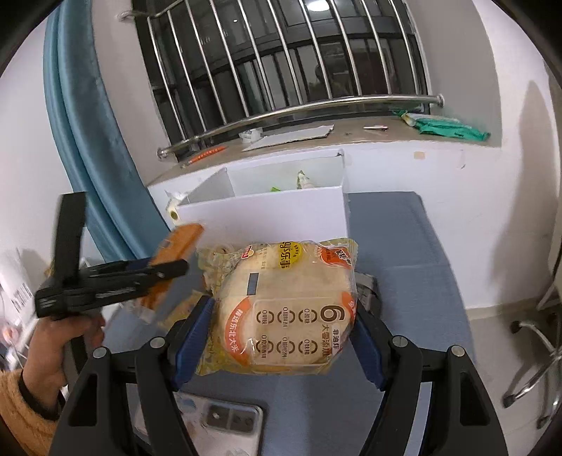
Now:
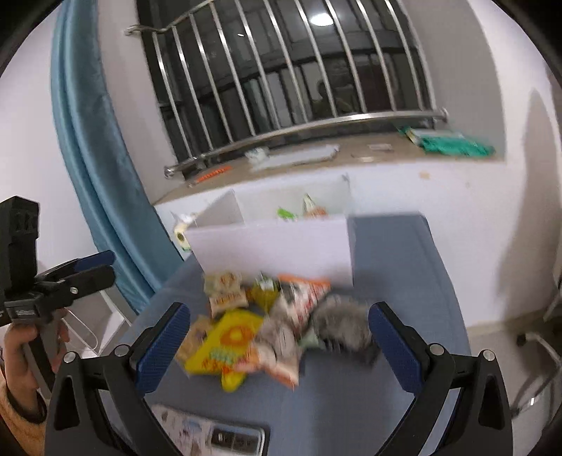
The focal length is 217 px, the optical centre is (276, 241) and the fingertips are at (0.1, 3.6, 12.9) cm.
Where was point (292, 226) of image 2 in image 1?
[284, 195]
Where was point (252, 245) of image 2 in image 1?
[244, 216]
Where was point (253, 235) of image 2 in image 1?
[246, 205]
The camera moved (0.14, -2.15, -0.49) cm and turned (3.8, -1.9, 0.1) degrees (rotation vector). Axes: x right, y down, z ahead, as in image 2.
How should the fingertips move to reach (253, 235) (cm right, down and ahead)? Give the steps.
In image 1: (246, 205)
Lens distortion: too large to triangulate
Depth ≈ 31.3 cm
Right of the camera = (x - centre x) · depth / focal length = (253 - 276) · 31.3 / 217 = -3.3 cm
Down from the camera = (y - centre y) · depth / focal length = (235 - 241) · 31.3 / 217 = -0.9 cm
From the fingertips = (right, down, depth) - fingertips = (-3.3, -0.9, 31.3) - (0.1, 3.6, 12.9) = (-3.4, -4.5, 18.4) cm
If I closed now, would that point be between the fingertips? no
